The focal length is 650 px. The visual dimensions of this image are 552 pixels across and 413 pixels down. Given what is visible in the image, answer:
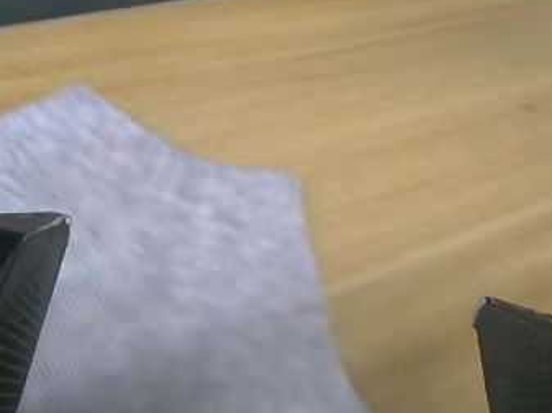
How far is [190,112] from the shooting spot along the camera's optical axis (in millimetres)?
176

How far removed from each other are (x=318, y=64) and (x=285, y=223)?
64 millimetres

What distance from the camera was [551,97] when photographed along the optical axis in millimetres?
213

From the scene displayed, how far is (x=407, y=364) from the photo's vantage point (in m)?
0.141

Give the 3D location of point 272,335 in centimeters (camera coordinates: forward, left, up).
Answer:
(13.6, 0.1, -2.7)

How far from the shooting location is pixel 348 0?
0.738 feet

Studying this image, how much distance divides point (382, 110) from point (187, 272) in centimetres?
8.3

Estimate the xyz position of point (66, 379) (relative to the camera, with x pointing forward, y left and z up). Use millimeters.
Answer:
(120, 40, -33)

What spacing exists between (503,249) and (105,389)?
0.106m

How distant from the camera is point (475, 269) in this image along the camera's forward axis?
0.163 meters

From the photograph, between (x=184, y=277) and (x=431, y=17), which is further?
(x=431, y=17)

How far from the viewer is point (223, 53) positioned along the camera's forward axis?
194mm

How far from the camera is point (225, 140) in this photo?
172mm

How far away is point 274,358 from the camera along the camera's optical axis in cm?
13.2

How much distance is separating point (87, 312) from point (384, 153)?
0.306 feet

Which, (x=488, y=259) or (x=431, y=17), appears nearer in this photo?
(x=488, y=259)

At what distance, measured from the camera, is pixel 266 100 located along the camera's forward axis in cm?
18.6

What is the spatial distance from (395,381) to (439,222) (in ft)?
0.163

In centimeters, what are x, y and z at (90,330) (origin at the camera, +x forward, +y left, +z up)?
(12.8, 3.8, -2.5)

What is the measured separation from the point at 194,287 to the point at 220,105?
0.061m
